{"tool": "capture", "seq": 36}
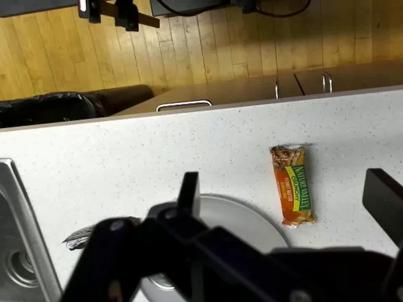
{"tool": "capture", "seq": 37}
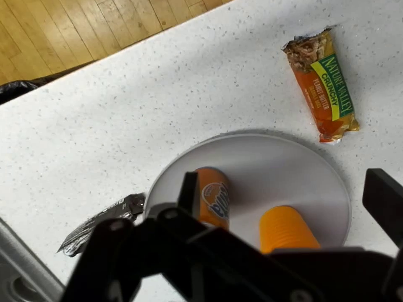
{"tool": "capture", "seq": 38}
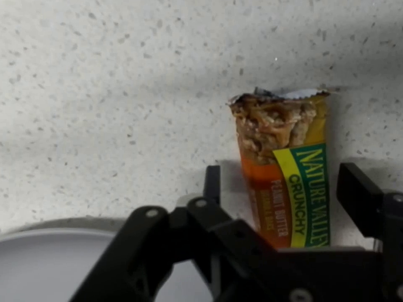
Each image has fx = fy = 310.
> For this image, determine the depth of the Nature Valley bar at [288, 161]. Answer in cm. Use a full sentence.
The distance between the lens and the Nature Valley bar at [288, 161] is 14.3 cm.
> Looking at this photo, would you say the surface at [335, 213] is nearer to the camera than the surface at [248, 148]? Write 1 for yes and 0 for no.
0
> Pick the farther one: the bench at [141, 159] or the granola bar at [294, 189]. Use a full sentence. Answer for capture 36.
Of the bench at [141, 159] and the granola bar at [294, 189], the camera is farther from the bench.
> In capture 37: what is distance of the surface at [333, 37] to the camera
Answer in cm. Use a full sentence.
The camera is separated from the surface at [333, 37] by 29.7 cm.
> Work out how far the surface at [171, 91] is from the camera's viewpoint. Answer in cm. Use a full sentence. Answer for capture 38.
The range from the camera to the surface at [171, 91] is 15.9 cm.
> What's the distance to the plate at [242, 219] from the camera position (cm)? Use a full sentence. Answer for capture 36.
The plate at [242, 219] appears at a camera distance of 45.5 cm.
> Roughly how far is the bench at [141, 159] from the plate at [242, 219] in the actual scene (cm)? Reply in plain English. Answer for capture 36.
Straight-line distance, the bench at [141, 159] to the plate at [242, 219]: 17.5 cm.
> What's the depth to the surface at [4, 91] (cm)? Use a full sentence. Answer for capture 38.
Seen from the camera, the surface at [4, 91] lies at a depth of 16.5 cm.
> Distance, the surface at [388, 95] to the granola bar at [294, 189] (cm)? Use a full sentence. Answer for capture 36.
Going straight from the surface at [388, 95] to the granola bar at [294, 189] covers 16.4 cm.
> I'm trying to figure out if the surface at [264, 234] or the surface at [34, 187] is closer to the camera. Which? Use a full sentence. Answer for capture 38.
Of the surface at [264, 234] and the surface at [34, 187], the shallower in depth is the surface at [264, 234].
